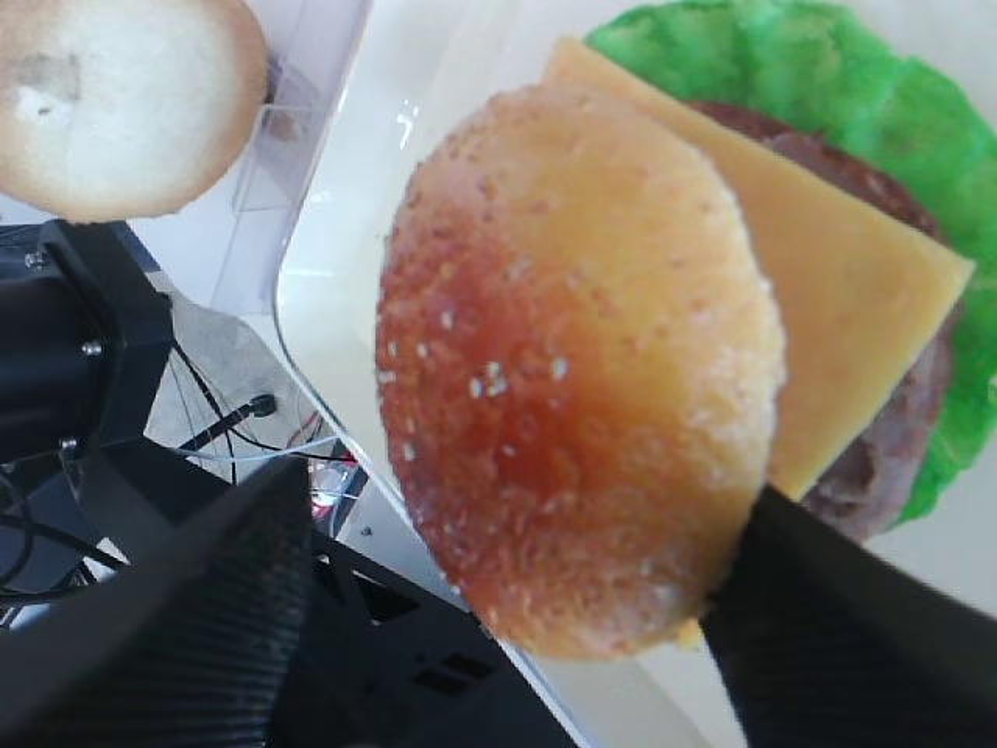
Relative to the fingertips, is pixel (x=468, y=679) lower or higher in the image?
Lower.
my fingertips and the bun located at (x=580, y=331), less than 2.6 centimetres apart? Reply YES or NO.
NO.
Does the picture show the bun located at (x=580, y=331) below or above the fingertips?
Above.
